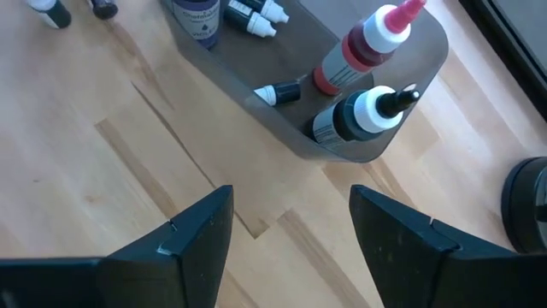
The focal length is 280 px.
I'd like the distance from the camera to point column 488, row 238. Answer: approx. 29.8 cm
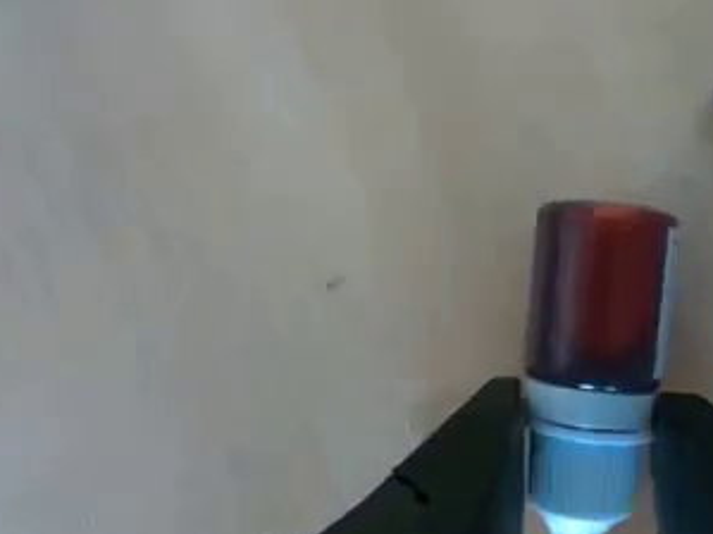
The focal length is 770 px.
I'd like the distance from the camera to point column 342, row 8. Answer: approx. 11.2 cm
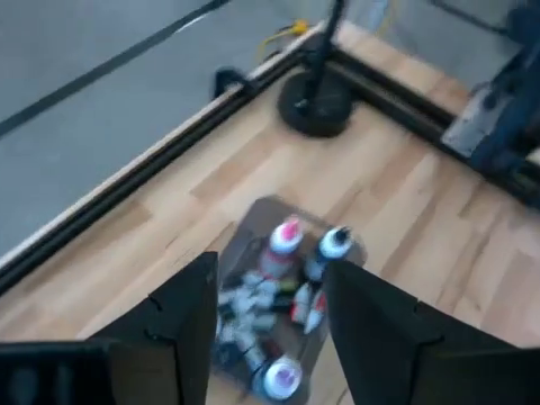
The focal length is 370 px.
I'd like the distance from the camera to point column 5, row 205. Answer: approx. 125.9 cm
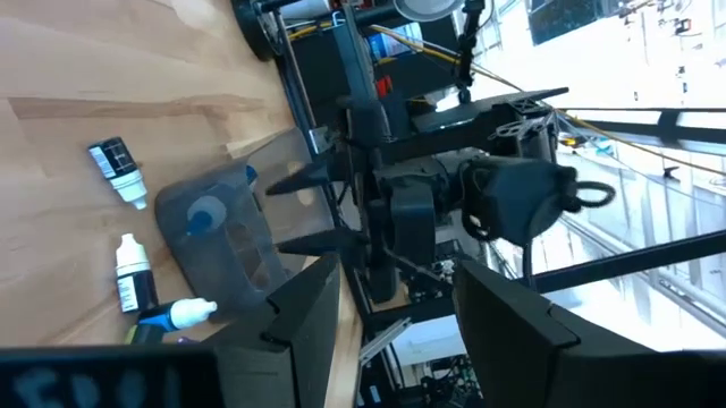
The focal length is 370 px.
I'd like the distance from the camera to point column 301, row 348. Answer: approx. 6.4 cm
